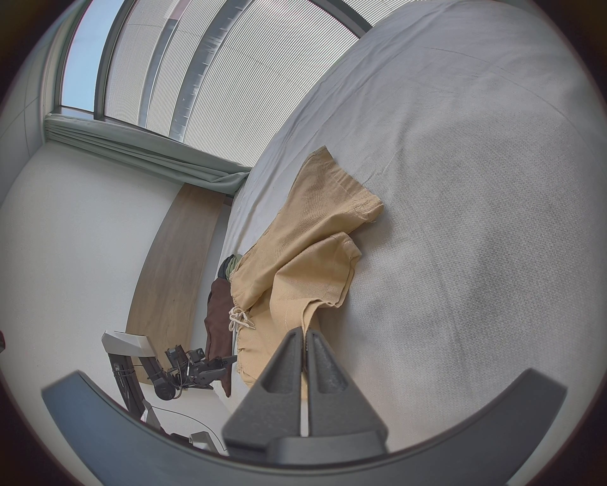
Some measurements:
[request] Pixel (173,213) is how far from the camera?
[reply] ~101.9cm
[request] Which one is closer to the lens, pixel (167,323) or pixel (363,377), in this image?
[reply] Pixel (363,377)
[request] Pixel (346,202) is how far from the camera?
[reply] ~21.8cm
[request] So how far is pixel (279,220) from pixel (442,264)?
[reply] ~25.8cm
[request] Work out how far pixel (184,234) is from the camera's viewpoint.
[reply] ~101.0cm
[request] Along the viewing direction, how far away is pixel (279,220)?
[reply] ~30.5cm
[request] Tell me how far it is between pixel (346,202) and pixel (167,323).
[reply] ~108.8cm
